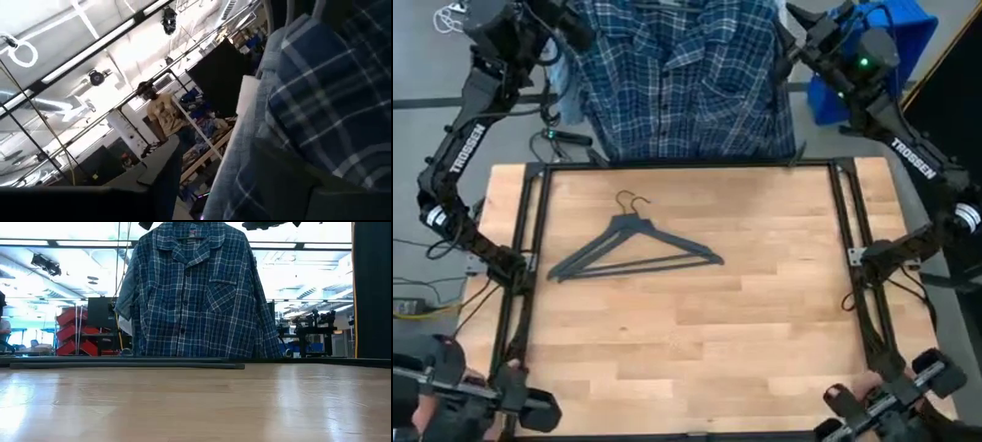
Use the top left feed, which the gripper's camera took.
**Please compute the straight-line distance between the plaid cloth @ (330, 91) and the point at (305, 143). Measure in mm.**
37 mm.

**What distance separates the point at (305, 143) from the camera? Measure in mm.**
127 mm.

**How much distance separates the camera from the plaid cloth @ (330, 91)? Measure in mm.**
127 mm.

